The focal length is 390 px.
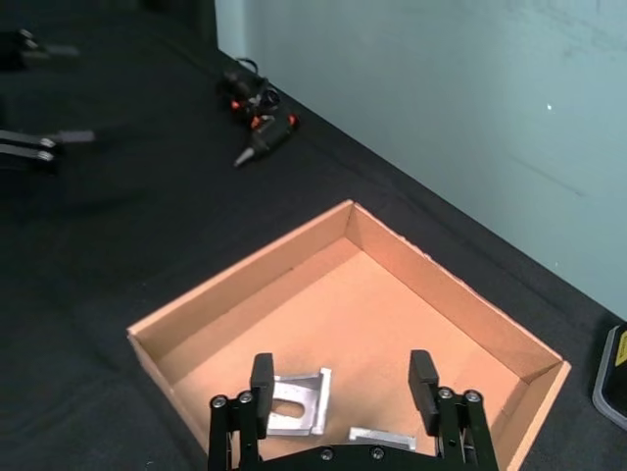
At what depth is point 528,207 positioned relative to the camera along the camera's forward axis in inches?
24.72

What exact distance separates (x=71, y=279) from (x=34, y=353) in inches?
2.33

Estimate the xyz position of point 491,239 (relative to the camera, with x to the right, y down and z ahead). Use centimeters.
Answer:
(17.9, 0.3, 38.5)

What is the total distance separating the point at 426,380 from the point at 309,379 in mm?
110

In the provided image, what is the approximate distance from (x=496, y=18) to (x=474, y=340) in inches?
19.09

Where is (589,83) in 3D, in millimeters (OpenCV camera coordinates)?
(363, -200, 501)

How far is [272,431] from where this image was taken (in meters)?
0.226

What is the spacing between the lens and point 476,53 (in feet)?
1.926

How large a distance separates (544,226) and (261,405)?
24.80 inches

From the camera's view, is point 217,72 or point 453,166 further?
point 453,166

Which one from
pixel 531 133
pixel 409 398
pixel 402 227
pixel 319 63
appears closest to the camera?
pixel 409 398

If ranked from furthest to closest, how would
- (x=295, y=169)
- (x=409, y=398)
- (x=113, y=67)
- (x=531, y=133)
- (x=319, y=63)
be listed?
(x=319, y=63)
(x=531, y=133)
(x=113, y=67)
(x=295, y=169)
(x=409, y=398)

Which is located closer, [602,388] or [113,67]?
[602,388]

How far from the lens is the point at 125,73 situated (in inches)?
19.85

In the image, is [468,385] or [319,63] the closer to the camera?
[468,385]

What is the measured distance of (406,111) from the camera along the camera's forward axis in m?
0.723

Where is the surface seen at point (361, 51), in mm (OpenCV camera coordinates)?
(95, -356, 739)

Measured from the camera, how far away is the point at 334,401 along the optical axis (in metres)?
0.250

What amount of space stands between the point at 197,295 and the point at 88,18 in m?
0.597

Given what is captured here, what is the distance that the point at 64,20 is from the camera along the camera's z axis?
59.0 centimetres

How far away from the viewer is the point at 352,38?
29.31 inches

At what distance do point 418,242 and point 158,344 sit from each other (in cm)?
24.4

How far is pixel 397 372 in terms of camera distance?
0.272 metres
